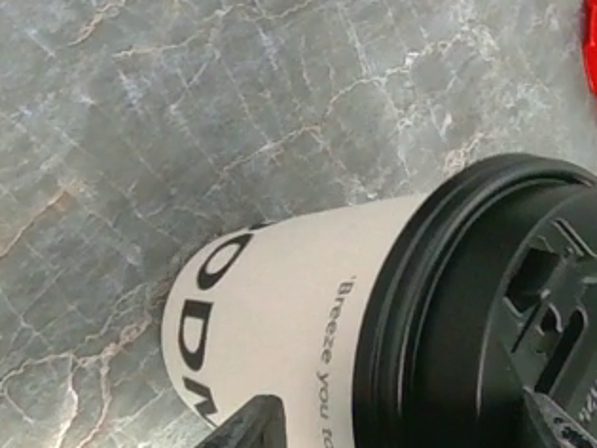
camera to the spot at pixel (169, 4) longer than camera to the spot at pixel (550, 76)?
Nope
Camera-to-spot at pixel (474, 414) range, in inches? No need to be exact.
Roughly 5 inches from the viewpoint.
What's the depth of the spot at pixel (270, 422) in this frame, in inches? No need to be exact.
About 5 inches.
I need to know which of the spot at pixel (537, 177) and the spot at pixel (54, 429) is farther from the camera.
The spot at pixel (54, 429), by depth.
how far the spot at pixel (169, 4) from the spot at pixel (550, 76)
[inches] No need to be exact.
About 7 inches, straight-line.
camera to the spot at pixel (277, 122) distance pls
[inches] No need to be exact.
The spot at pixel (277, 122) sits about 10 inches away.
